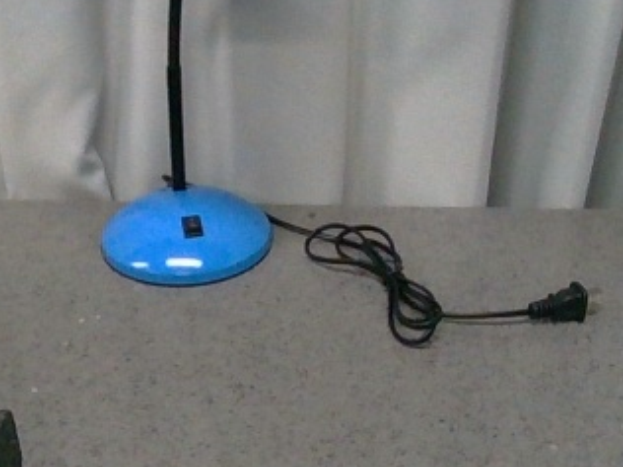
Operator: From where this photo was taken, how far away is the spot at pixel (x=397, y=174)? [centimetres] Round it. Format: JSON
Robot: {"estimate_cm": 70}
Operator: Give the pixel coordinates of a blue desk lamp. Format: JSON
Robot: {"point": [176, 69]}
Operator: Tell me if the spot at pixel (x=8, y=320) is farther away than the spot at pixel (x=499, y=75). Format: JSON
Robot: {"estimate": false}
